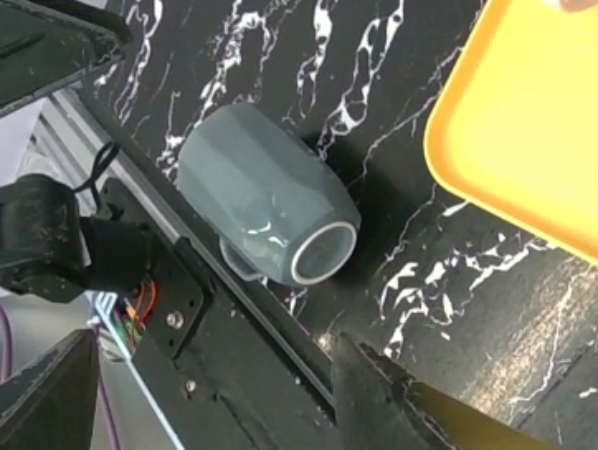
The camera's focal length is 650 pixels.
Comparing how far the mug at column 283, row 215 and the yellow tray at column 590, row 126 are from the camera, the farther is the mug.
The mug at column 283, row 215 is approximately 8.1 centimetres in width.
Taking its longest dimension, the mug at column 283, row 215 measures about 12.7 centimetres.
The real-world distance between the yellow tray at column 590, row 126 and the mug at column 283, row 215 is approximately 16.0 centimetres.
